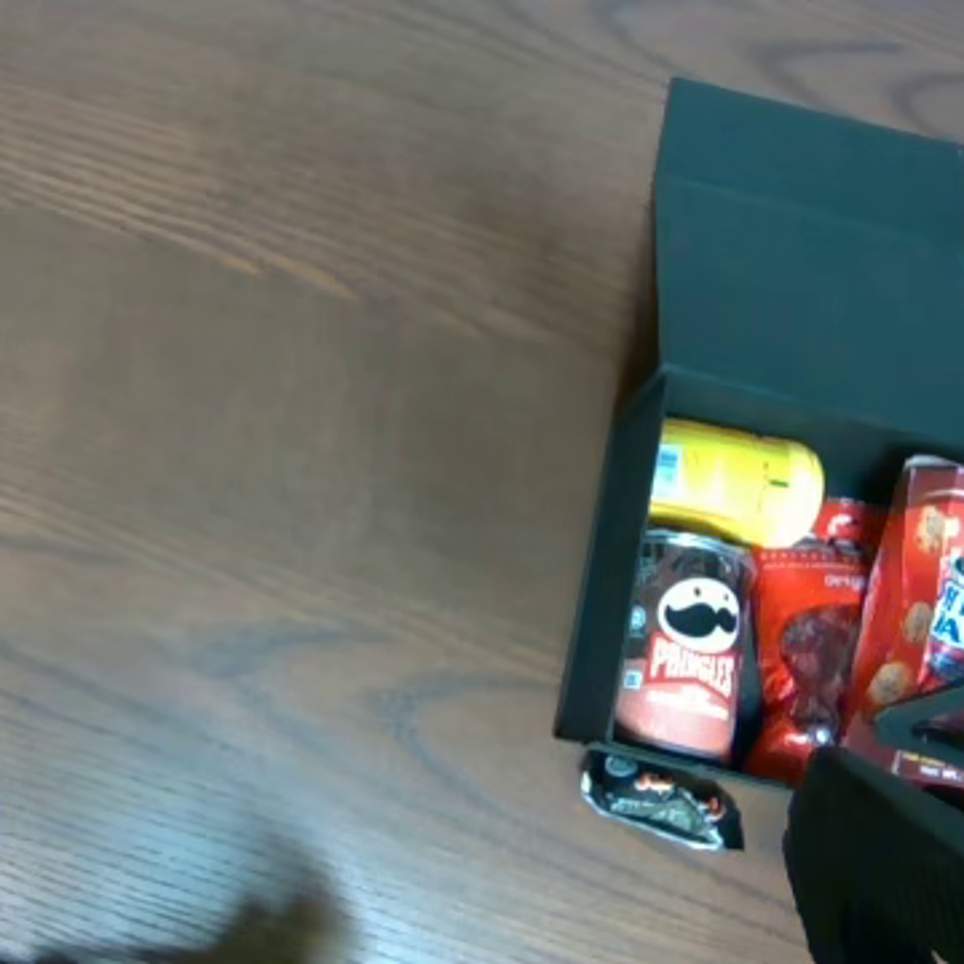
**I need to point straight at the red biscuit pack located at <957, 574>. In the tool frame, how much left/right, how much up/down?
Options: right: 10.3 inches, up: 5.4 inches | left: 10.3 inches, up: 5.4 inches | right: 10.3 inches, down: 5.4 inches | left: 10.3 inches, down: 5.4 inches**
right: 10.3 inches, down: 5.4 inches

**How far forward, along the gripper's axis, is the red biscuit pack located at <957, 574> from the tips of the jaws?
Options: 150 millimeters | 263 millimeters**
263 millimeters

